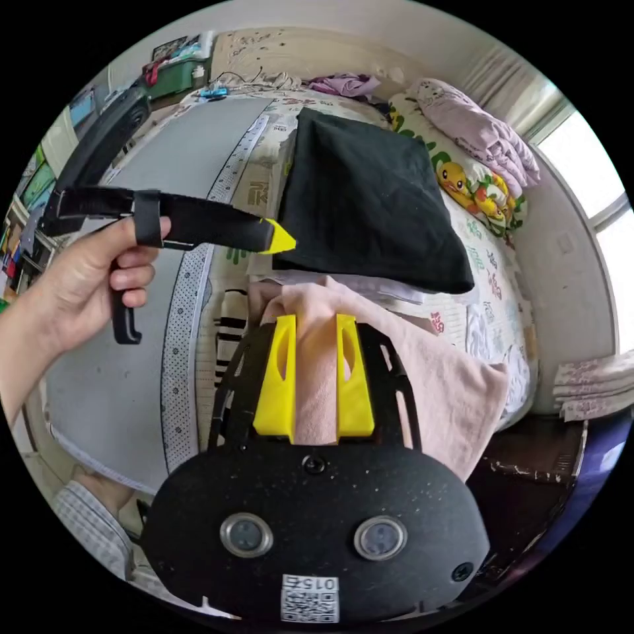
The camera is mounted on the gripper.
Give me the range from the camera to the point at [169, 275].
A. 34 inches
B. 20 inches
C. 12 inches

C

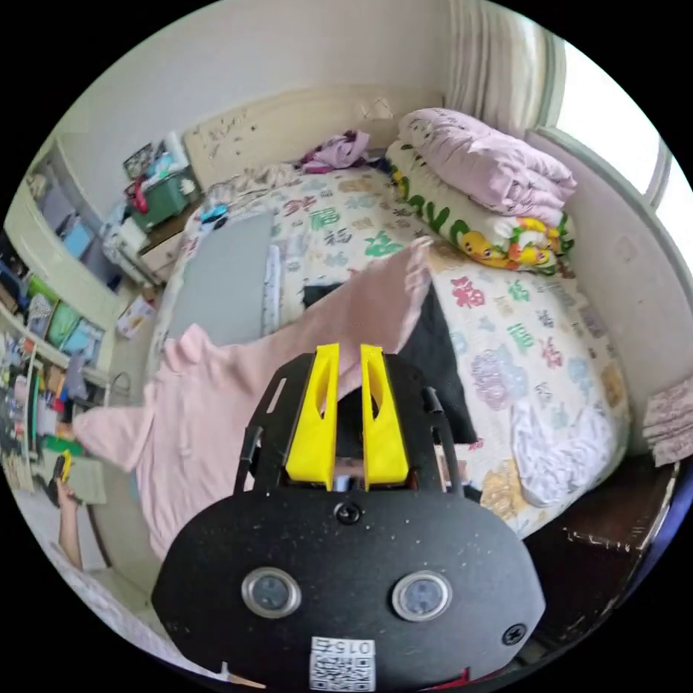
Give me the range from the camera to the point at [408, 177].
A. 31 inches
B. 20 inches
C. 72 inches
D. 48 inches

A

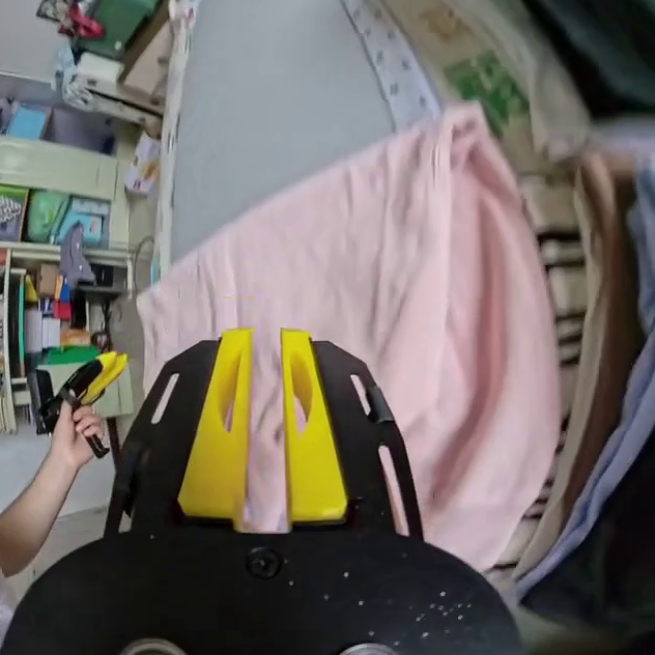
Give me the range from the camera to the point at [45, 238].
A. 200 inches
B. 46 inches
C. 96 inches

B

